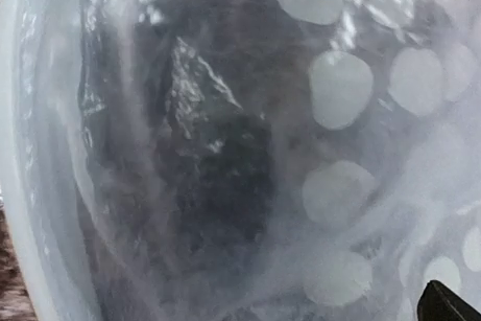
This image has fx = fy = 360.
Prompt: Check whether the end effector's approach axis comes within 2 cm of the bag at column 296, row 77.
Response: No

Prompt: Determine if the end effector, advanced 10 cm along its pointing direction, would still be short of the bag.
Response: No

